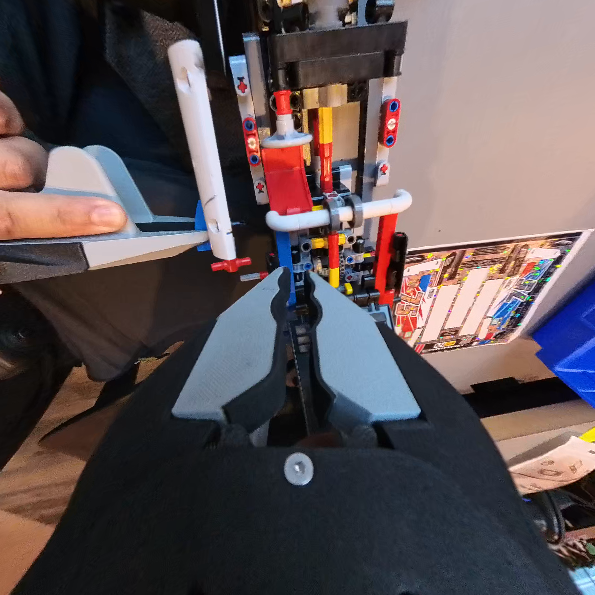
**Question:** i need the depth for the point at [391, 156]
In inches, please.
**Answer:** 6.9 inches.

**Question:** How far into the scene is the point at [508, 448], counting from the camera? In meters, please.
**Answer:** 0.361 meters.

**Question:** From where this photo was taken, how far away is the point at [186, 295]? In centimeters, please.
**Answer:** 34.5 centimeters.

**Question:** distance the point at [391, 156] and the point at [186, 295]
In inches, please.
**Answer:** 11.6 inches.

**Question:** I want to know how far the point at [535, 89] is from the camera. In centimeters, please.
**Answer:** 16.2 centimeters.

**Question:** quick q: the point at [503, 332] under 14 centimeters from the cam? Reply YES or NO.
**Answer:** NO.

